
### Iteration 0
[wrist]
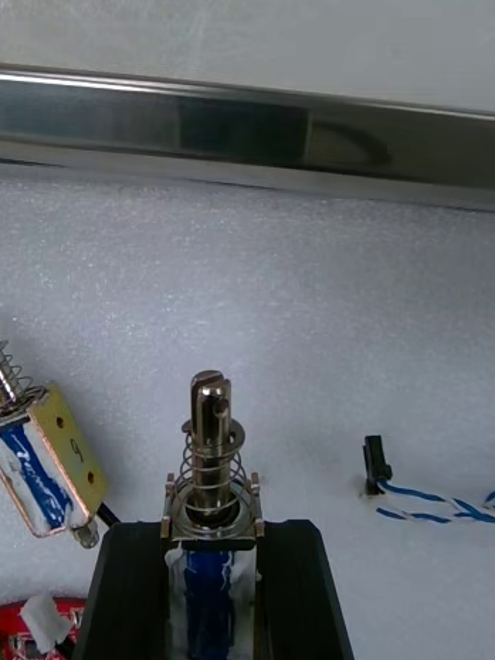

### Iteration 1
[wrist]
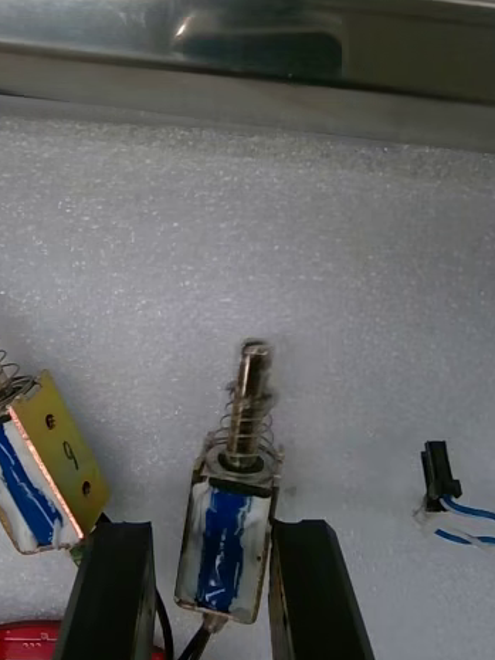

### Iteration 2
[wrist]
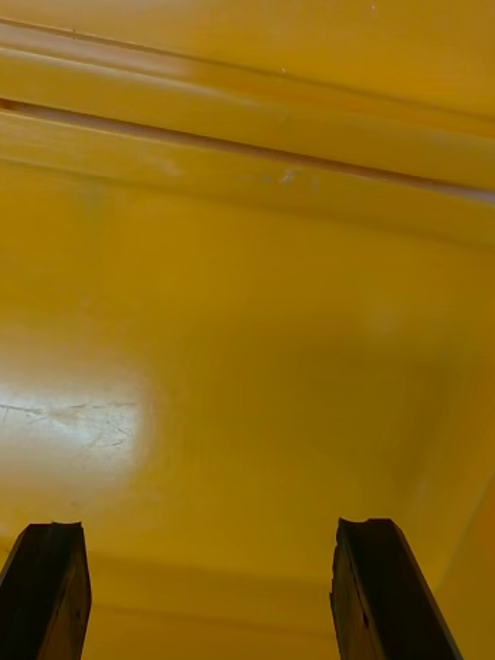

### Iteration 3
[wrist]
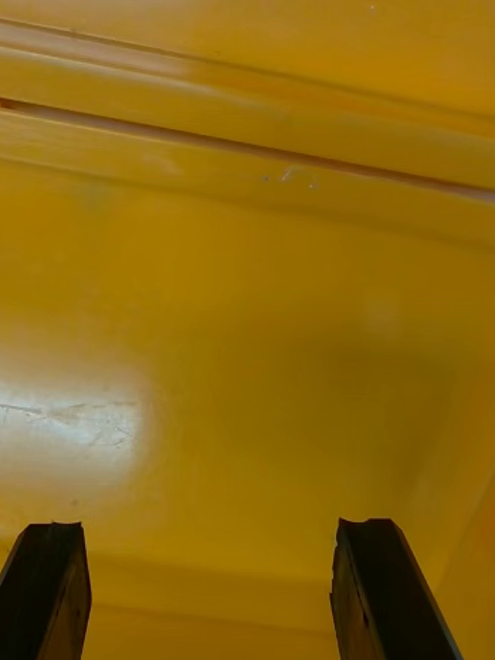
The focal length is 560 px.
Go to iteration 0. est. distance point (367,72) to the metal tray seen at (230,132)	43 mm
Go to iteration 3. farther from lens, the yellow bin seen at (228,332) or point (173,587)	Point (173,587)
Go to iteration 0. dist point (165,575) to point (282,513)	55 mm
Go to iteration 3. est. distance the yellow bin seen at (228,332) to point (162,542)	136 mm
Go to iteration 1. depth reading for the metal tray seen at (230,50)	65 mm
